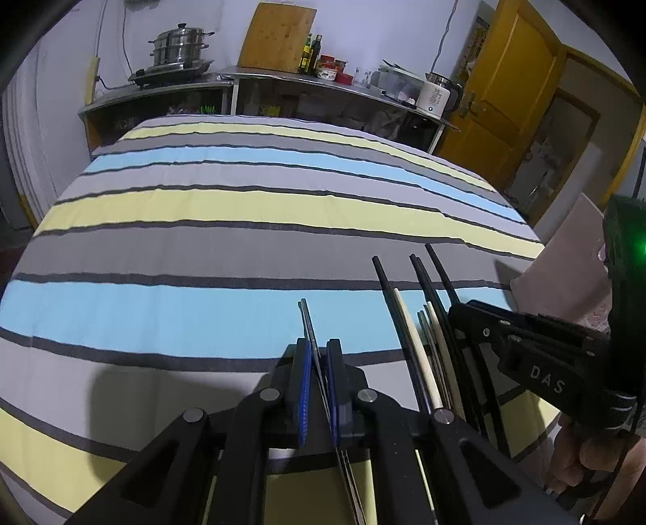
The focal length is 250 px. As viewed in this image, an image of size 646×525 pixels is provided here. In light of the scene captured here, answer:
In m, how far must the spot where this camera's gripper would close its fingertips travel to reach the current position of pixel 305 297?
0.032

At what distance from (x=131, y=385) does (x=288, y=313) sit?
3.78 inches

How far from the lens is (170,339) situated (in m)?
0.110

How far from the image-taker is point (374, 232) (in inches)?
7.92

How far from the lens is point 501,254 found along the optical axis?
0.817 ft

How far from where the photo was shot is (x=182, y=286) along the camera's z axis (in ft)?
0.428

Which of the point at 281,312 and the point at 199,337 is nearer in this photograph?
the point at 199,337

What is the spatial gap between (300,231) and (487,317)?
145 mm

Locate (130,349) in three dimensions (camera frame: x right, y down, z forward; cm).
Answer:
(-10.0, 3.6, 9.9)

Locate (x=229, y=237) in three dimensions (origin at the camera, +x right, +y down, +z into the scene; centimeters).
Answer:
(-6.2, -3.1, 16.2)

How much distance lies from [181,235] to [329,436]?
0.509 ft

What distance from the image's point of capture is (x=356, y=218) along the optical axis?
0.682 ft

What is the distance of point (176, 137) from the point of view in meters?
0.249

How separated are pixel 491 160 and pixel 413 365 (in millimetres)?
1825

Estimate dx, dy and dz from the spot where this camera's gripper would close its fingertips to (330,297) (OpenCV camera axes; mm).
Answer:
(6, -26, 21)

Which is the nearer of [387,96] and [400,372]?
[400,372]

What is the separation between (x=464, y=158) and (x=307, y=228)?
157.4cm

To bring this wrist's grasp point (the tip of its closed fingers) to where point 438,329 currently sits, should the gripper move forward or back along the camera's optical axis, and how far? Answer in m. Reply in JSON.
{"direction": "forward", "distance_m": 0.021}

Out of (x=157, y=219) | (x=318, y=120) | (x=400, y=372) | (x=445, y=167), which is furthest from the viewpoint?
(x=318, y=120)

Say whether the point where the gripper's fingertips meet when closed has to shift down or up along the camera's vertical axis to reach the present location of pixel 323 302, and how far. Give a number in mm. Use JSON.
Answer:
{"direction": "up", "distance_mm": 23}

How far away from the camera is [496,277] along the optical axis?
214 mm

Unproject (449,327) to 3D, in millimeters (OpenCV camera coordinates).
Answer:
(92, 32, 157)

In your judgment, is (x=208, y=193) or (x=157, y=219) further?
(x=208, y=193)

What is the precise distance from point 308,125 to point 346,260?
0.313 metres

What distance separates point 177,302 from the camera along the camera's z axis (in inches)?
4.87

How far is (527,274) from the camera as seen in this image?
0.199m

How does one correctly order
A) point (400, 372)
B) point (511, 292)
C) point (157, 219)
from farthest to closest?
point (511, 292) > point (157, 219) > point (400, 372)
